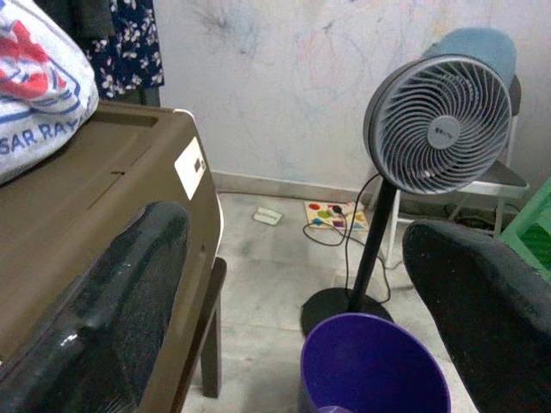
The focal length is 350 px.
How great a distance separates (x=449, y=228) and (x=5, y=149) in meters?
0.354

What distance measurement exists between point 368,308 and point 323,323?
1.508ft

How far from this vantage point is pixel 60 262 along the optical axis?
230 mm

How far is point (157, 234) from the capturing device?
2.99 inches

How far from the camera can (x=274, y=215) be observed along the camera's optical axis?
153.0 cm

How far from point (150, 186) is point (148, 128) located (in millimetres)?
135

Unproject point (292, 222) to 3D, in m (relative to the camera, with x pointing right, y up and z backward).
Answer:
(0.060, -0.065, -1.509)

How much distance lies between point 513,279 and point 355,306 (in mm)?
1012

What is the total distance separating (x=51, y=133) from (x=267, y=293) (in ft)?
3.009

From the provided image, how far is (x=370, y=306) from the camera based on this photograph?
114.5 centimetres

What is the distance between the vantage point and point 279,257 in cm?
131.9

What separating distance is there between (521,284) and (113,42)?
1.166 meters

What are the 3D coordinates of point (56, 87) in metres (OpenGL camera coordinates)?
(-0.211, 0.114, -0.330)

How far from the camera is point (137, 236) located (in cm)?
7.4

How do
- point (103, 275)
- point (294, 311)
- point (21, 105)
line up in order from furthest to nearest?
point (294, 311)
point (21, 105)
point (103, 275)

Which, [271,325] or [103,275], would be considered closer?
[103,275]

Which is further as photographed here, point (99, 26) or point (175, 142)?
point (99, 26)

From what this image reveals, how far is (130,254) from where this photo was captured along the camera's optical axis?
0.222 feet

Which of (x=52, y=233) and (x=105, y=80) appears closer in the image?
(x=52, y=233)

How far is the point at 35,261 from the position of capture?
0.232 meters

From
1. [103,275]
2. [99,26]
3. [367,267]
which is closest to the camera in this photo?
[103,275]

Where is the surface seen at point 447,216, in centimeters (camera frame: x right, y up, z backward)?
(80.1, -4.2, -165.3)

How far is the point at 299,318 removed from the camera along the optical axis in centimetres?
110.0
